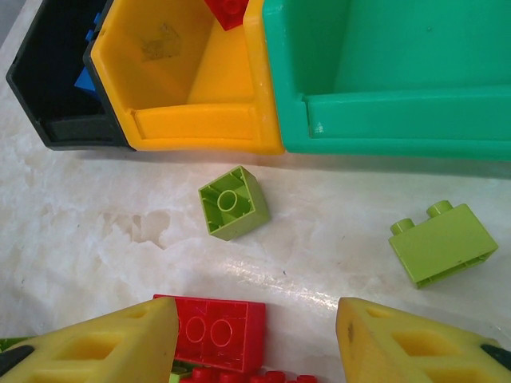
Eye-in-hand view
is the longer lime brick at x=443, y=243 thinner than 6 centimetres across
Options: Yes | No
Yes

Of the two, the longer lime brick at x=443, y=243 and the upturned small lime brick at x=233, y=202, which one is farther back?
Options: the upturned small lime brick | the longer lime brick
the upturned small lime brick

Give me the range from the camera to the upturned red brick at x=219, y=331.
Options: 41 centimetres | 16 centimetres | 25 centimetres
16 centimetres

